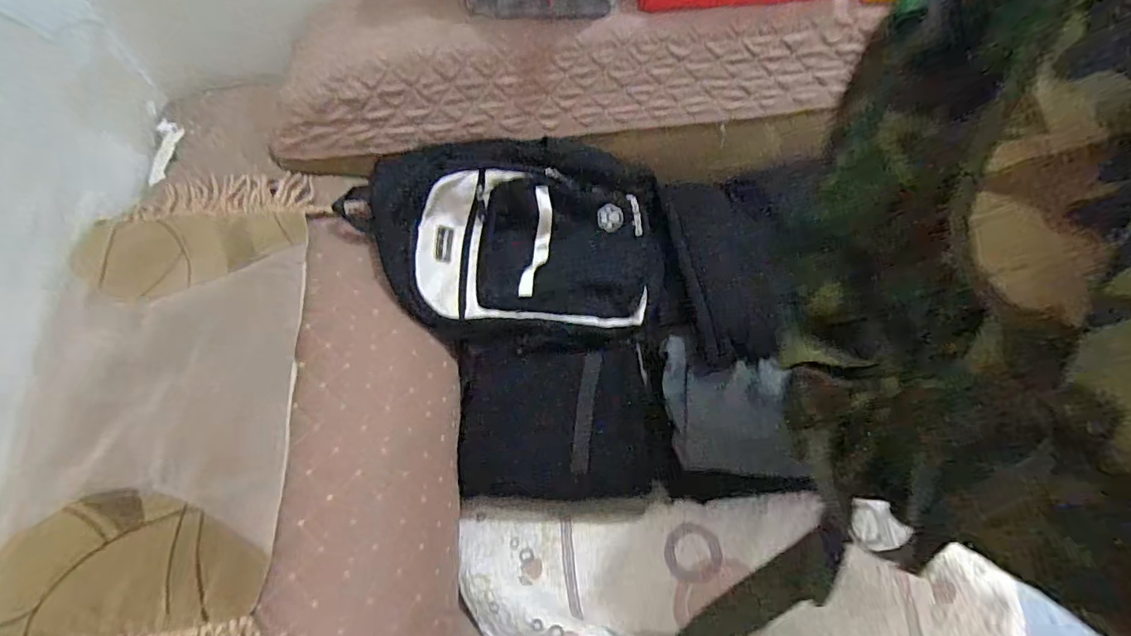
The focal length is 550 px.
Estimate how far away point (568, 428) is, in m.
0.829
